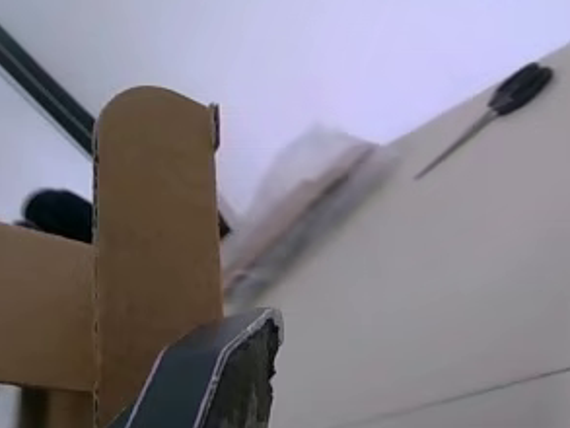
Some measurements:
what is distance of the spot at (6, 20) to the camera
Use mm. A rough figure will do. 1062mm
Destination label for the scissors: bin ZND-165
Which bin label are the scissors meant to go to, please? Bin ZND-165
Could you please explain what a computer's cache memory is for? It keeps frequently used data close to the processor so that it can be reached more quickly.
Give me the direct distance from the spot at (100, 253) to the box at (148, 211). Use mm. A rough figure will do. 10mm
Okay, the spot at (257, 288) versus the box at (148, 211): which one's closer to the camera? The box at (148, 211)
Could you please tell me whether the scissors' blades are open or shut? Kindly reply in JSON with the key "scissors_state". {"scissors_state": "shut"}
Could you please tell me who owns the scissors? Sorry, the photo can't show that.
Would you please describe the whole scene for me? A pale surface fills the right side of the view, with a pair of black-handled scissors near its far edge and a blurred, partly see-through item near the middle. Brown cardboard stands on the left, with a dark object behind it. A dark gripper finger with a worn, rough tip reaches in from the bottom.
